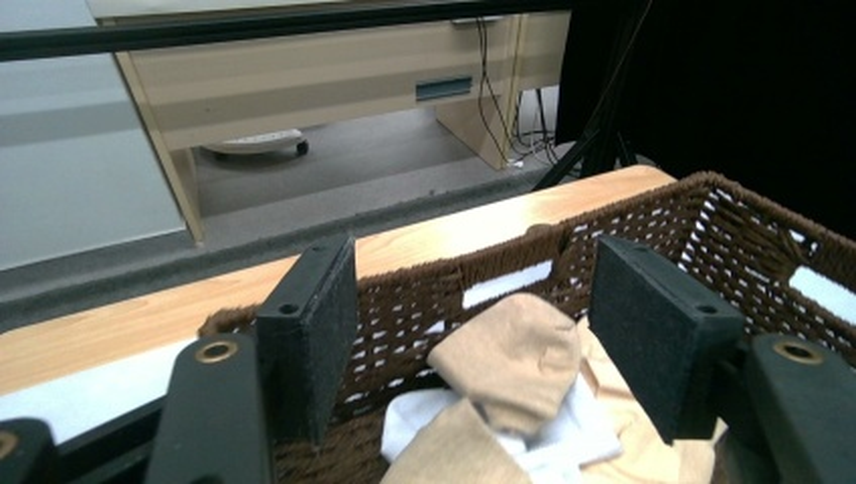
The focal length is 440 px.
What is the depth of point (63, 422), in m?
0.306
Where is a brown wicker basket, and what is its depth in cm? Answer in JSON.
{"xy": [735, 238], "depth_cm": 33.8}
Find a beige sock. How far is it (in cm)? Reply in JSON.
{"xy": [507, 359], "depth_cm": 30.0}
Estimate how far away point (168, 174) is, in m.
1.288
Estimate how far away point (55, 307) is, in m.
1.223
